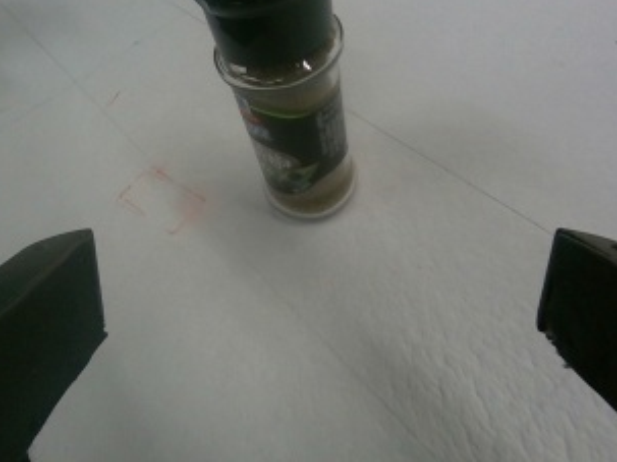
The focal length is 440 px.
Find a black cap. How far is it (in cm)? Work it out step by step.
Location: (267, 9)
Endpoints: (208, 20), (330, 20)
Span in the image = 330 - 208 = 122 px
Physical span ≈ 3.4 cm
Depth = focal length * physical span / span in the image = 440 * 3.4 / 122 = 12.3 cm
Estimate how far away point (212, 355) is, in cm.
17.0
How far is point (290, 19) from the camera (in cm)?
11.8
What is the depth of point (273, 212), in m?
0.202
